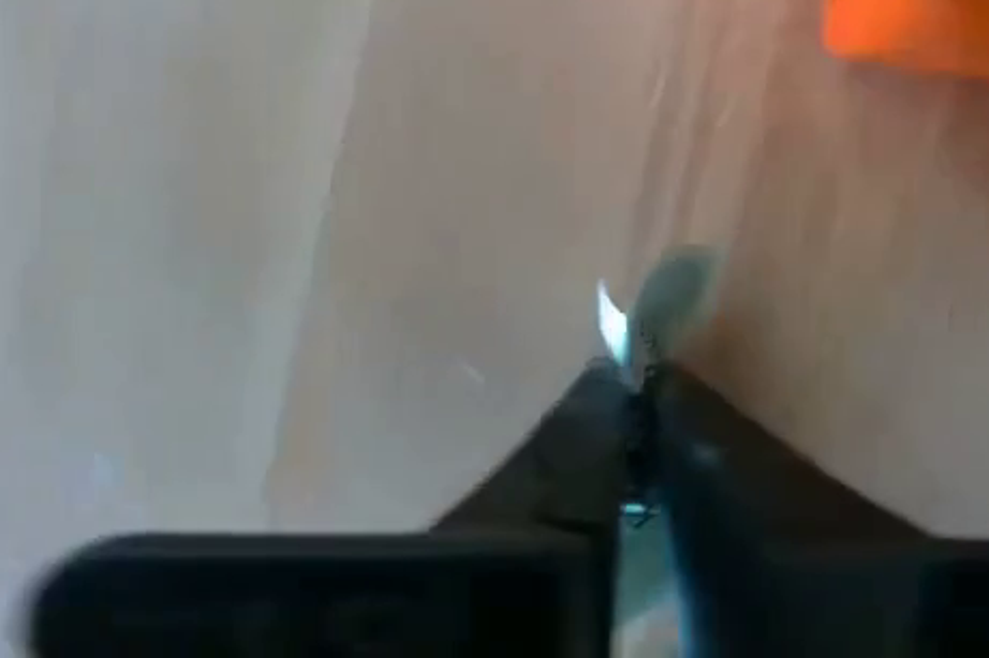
Can you tell me the distance from the gripper's fingers to the orange bin seen at [953, 7]? Round it. Answer in a sentence.
The gap is 0.07 m.
